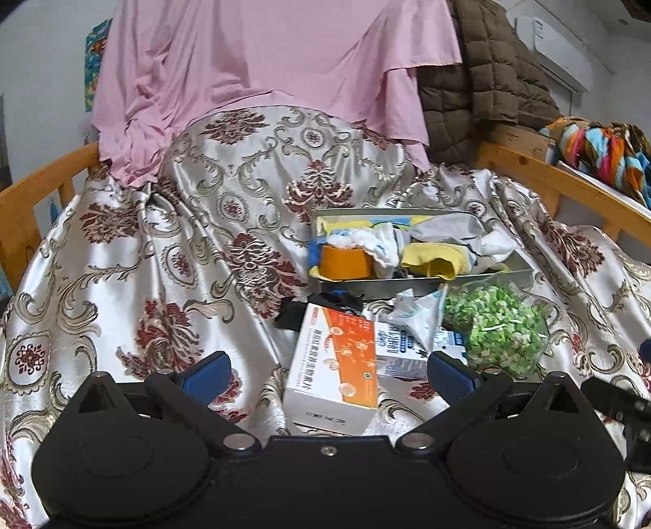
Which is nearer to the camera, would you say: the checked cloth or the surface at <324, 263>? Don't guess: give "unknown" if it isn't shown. unknown
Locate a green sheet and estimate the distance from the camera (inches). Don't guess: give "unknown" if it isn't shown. unknown
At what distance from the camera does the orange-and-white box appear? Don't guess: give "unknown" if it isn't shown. The camera is 10.4 inches from the orange-and-white box.
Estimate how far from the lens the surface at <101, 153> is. I'd estimate 23.2 inches.
